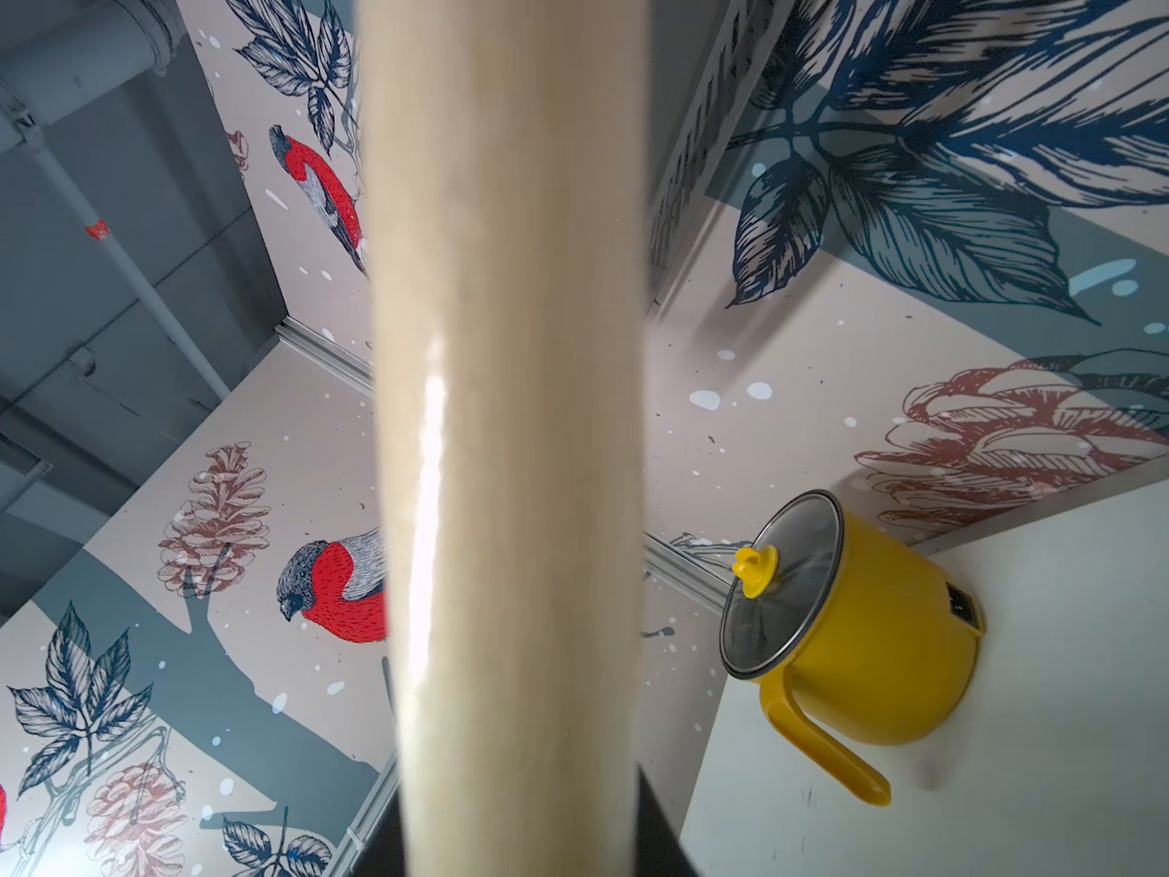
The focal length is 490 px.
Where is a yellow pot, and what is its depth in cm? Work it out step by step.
Position in the image: (850, 628)
Opposite edges: (777, 730), (904, 546)
Span in pixels = √((904 − 777)² + (730 − 546)²) = 224 px
Physical span ≈ 17.0 cm
Distance from the camera = focal length × physical span ÷ span in pixels = 490 × 17.0 ÷ 224 = 37.2 cm
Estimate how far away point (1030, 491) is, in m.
0.409
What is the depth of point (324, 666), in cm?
73.2
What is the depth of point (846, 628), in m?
0.364
